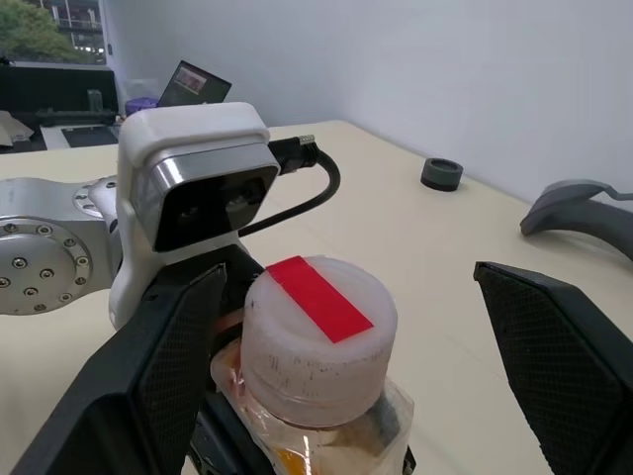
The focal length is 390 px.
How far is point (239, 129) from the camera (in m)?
0.124
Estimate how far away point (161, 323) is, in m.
0.069
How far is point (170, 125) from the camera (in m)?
0.114
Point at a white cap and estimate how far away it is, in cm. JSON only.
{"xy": [313, 381], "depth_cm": 8.7}
